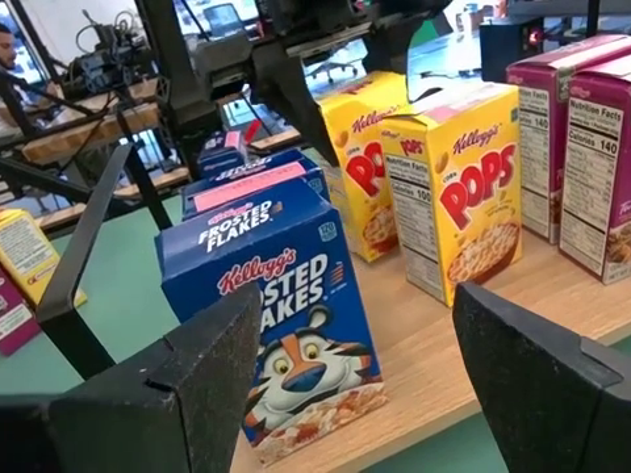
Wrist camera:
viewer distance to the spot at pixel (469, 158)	227 millimeters.
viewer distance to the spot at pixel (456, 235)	246 millimeters.
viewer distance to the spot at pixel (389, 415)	214 millimeters.
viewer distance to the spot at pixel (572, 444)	62 millimeters.
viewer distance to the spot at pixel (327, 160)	290 millimeters.
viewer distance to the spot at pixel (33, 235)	440 millimeters.
